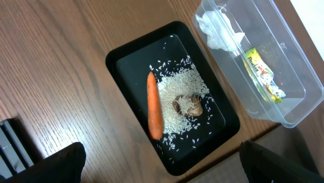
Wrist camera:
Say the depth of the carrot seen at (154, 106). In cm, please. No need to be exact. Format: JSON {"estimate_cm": 33}
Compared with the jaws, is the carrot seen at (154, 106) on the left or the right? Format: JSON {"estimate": "left"}
